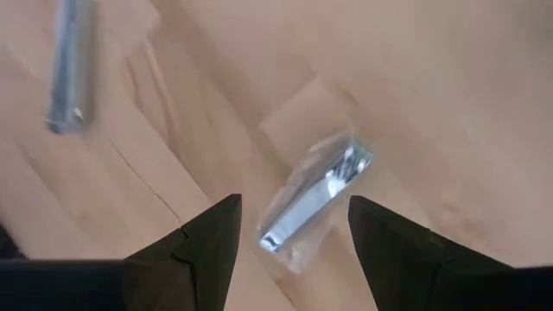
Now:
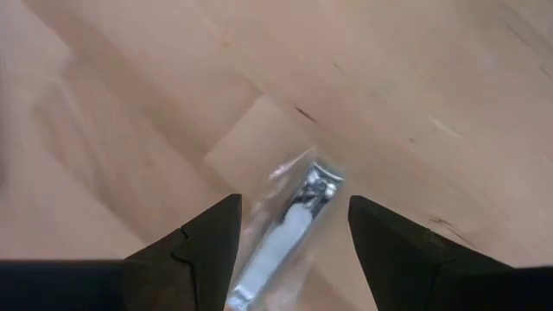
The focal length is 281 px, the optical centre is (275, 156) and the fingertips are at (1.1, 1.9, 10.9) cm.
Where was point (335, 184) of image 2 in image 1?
[366, 161]
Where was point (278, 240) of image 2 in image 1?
[310, 201]
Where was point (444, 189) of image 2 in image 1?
[459, 178]
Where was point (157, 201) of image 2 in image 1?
[216, 156]
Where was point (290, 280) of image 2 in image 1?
[313, 235]
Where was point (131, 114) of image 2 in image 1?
[203, 79]
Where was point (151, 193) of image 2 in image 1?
[212, 149]
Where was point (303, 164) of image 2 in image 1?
[341, 141]
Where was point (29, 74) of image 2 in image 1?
[122, 33]
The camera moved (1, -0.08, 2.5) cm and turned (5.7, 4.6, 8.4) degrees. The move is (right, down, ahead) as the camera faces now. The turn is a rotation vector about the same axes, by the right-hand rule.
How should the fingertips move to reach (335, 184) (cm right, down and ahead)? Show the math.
In image 1: (366, 161)
Lens distortion: small
Without the rotation = (366, 161) rotated by (-5.7, -4.6, -8.4) degrees = (344, 177)
Shift in x = 344 - 335 = 9 px, too small to triangulate
Depth by eye ≈ 12.5 cm
Right of the camera = (x - centre x) * depth / focal length = (335 - 275) * 12.5 / 281 = 2.7 cm
Down from the camera = (y - centre y) * depth / focal length = (184 - 156) * 12.5 / 281 = 1.2 cm
From the fingertips = (right, down, depth) - fingertips = (2.7, 1.2, 12.5) - (1.1, 1.9, 10.9) = (1.6, -0.7, 1.6) cm
Would the fingertips close on that exact spot? no
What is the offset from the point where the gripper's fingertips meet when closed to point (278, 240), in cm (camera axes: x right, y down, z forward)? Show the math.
In image 1: (310, 201)
Lens distortion: small
Without the rotation = (310, 201) rotated by (-5.7, -4.6, -8.4) degrees = (296, 226)
Shift in x = 296 - 278 = 18 px
Pixels from centre = 296 - 275 = 21 px
Depth = (focal length * move right - pixels from centre * move ahead) / shift = (281 * 1 - 21 * 2.5) / 18 = (281 - 52.5) / 18 = 228.5 / 18 = 12.7 cm
Right of the camera = (x - centre x) * depth / focal length = (278 - 275) * 12.7 / 281 = 0.1 cm
Down from the camera = (y - centre y) * depth / focal length = (240 - 156) * 12.7 / 281 = 3.8 cm
From the fingertips = (right, down, depth) - fingertips = (0.1, 3.8, 12.7) - (1.1, 1.9, 10.9) = (-1.0, 1.9, 1.8) cm
Would the fingertips close on that exact spot? no
